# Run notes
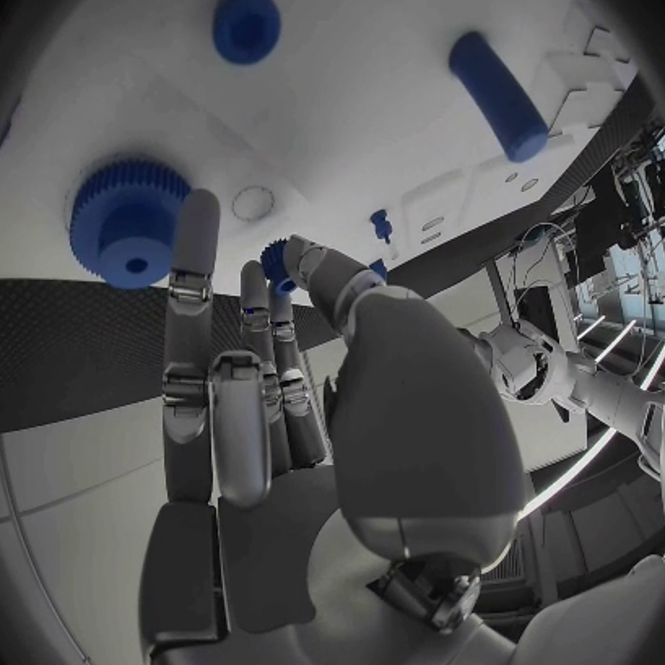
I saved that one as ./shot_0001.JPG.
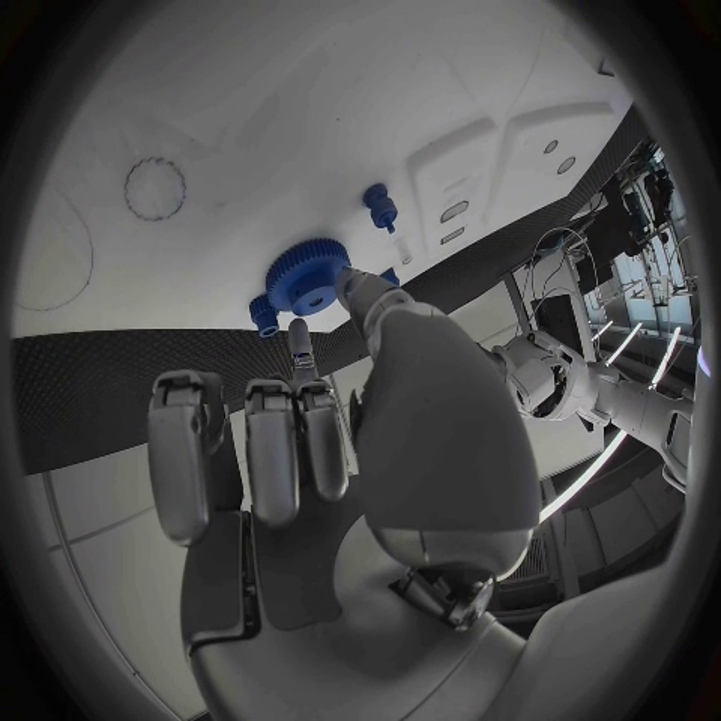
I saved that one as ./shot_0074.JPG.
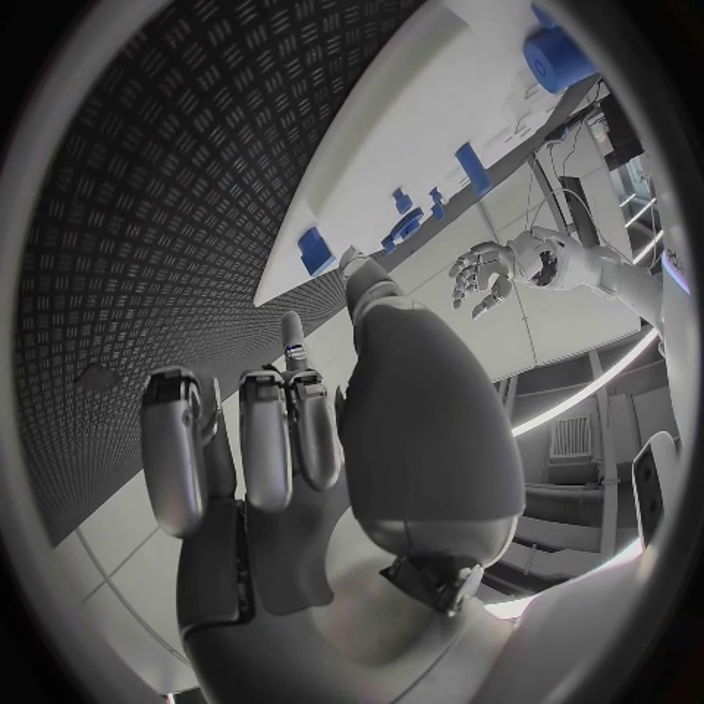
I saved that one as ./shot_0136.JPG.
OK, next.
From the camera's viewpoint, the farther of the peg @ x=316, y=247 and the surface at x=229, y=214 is the peg @ x=316, y=247.
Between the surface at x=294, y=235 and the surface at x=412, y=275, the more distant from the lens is the surface at x=412, y=275.
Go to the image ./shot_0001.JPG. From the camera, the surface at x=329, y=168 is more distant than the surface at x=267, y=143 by 1.1 inches.
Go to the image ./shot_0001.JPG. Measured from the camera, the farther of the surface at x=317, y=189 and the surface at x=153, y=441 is the surface at x=153, y=441.
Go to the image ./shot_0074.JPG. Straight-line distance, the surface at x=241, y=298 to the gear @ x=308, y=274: 2.1 inches.
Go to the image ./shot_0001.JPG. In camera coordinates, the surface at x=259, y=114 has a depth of 2.5 inches.
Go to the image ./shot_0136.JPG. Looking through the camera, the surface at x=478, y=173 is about 4.4 inches away.
